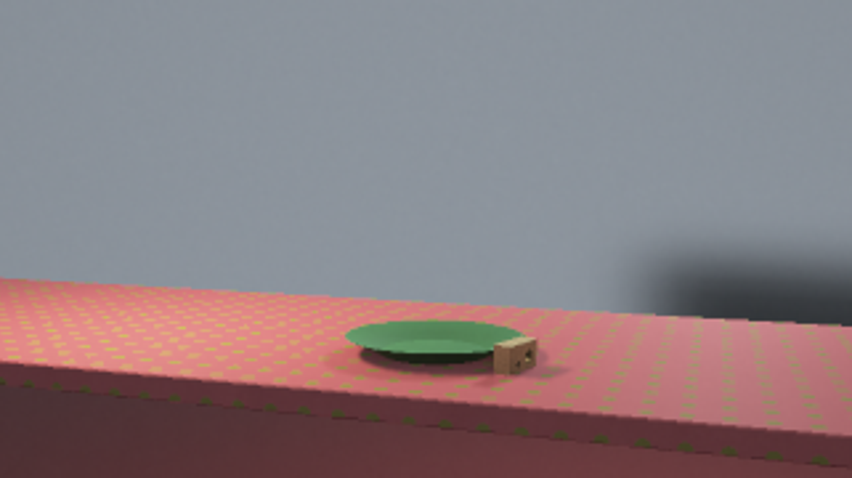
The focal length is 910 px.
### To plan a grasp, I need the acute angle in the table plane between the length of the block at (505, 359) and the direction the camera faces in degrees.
36

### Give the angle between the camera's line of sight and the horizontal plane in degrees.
5

